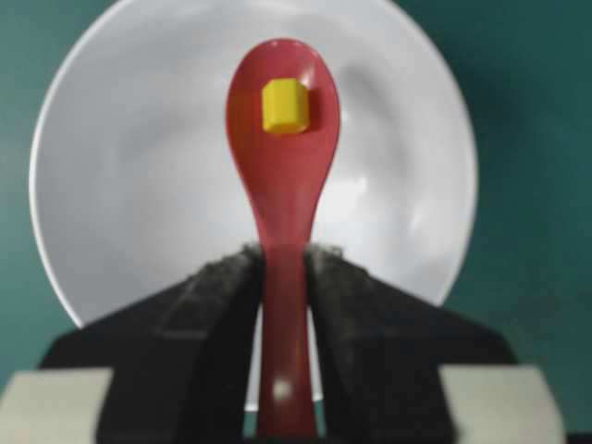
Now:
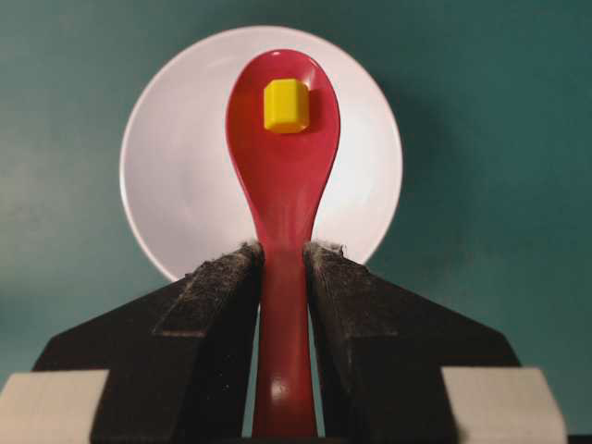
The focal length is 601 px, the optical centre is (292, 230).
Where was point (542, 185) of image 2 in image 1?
out of view
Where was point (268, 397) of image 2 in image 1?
moved
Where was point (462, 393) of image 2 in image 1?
on the gripper
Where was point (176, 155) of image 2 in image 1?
[125, 159]
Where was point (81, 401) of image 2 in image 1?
on the gripper
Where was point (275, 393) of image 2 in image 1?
moved
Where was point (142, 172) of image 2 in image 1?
[70, 189]
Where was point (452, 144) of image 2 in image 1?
[535, 140]
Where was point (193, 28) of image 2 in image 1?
out of view
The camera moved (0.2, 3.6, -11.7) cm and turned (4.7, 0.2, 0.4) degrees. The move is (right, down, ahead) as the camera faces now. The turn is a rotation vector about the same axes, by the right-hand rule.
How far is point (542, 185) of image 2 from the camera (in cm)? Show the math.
In image 1: out of view, so can't triangulate
Depth by eye ≈ 36.9 cm
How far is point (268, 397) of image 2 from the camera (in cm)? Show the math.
In image 1: it moved, so can't triangulate
Depth by eye ≈ 12.5 cm
